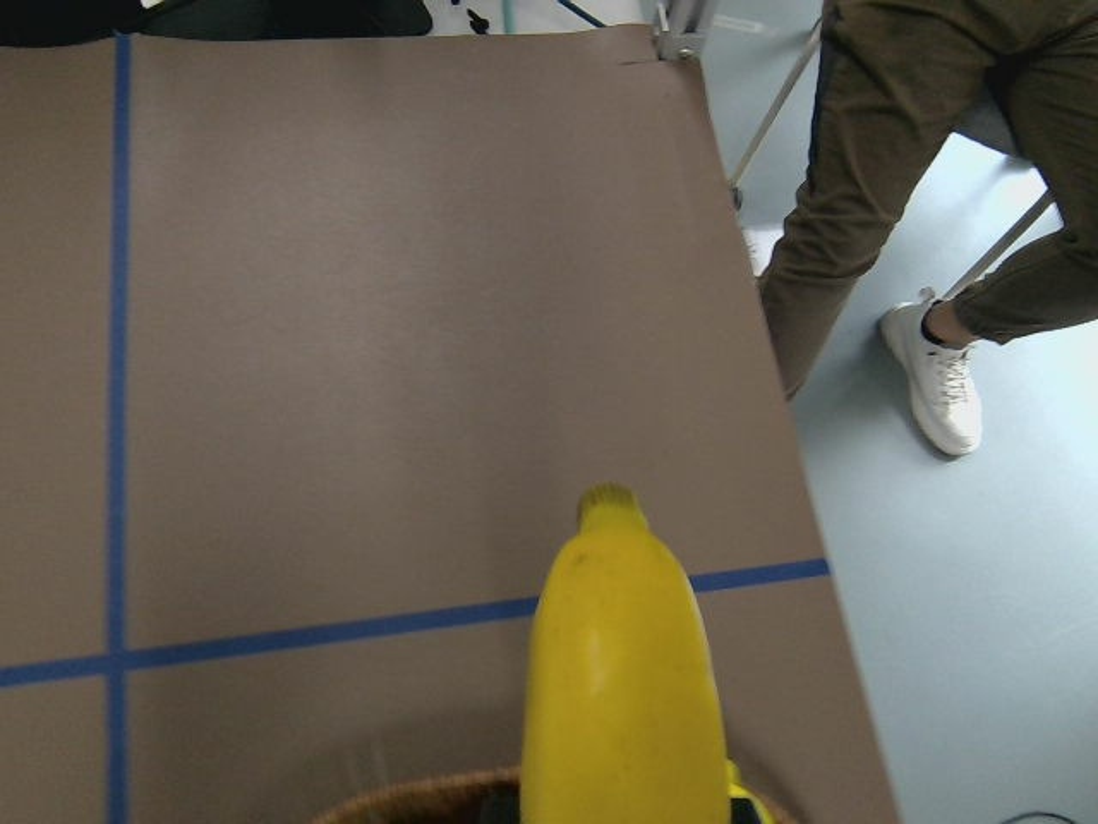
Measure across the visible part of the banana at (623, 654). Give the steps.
Actual size ≈ 3.2 cm
Endpoints: (530, 654), (707, 654)
Size in pixels = 707 - 530 = 177 px
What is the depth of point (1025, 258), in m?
1.148
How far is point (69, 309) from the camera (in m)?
0.470
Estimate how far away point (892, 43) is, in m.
0.993
